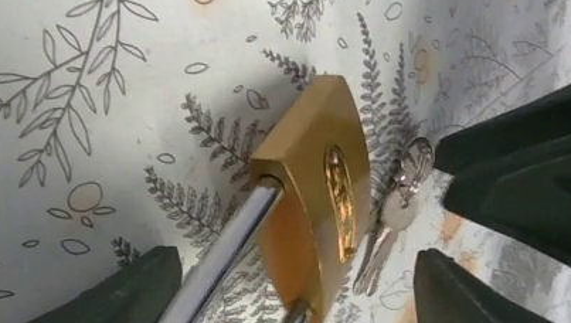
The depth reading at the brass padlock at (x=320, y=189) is 16 cm.
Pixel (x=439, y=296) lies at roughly 12 cm from the camera.
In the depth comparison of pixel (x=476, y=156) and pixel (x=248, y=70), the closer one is pixel (x=248, y=70).
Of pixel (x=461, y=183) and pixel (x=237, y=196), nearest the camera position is pixel (x=237, y=196).
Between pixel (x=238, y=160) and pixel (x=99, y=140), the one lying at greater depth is pixel (x=238, y=160).
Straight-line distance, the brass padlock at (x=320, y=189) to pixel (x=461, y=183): 6 cm.
